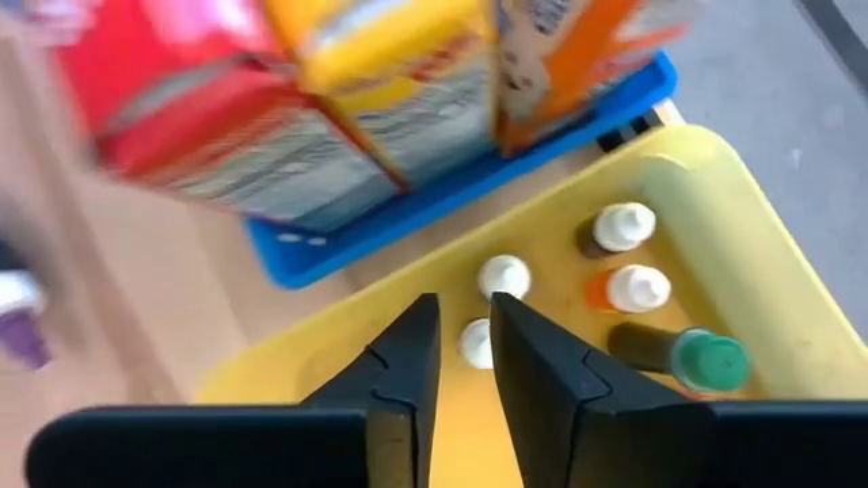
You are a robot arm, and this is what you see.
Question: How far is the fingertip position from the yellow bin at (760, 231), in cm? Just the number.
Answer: 9.9

